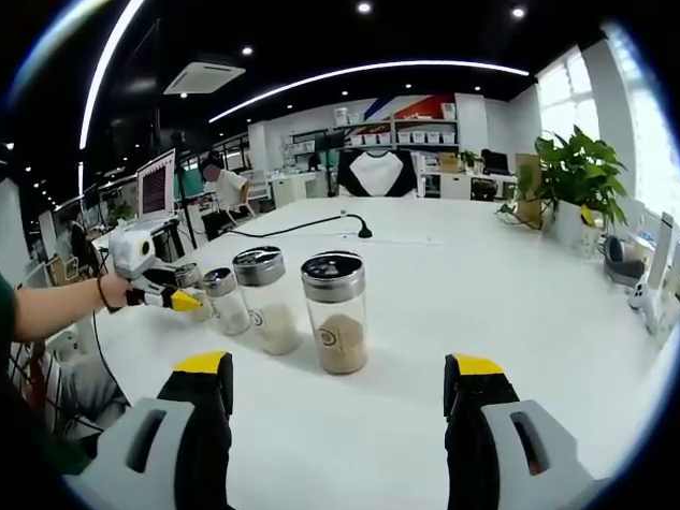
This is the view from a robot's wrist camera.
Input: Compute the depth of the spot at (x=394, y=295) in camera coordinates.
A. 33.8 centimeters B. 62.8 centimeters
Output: A
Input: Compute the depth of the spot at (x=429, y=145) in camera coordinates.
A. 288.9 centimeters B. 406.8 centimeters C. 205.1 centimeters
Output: B
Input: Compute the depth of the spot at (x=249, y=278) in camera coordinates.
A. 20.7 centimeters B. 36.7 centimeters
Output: A
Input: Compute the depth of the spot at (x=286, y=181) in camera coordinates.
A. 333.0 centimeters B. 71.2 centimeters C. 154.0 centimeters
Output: A
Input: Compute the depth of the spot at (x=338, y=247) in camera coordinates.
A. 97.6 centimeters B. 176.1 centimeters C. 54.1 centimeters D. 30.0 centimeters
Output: C
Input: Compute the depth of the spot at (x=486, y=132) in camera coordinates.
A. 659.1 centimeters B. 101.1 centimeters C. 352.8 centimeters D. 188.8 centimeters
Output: C
